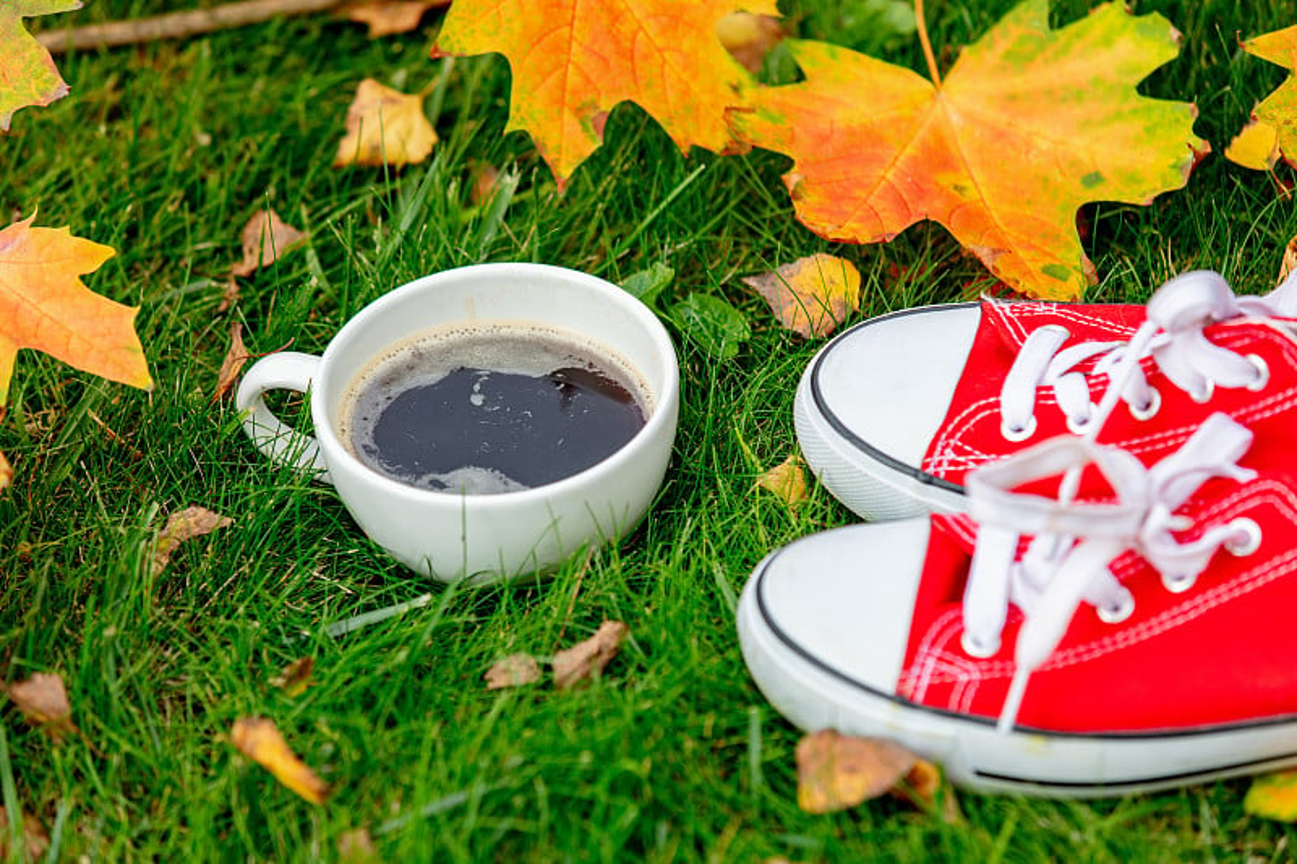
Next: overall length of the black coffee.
8.6 cm
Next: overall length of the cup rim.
10.2 cm
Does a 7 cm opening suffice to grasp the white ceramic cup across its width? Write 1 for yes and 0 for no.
0
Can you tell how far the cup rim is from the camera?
53.8 cm
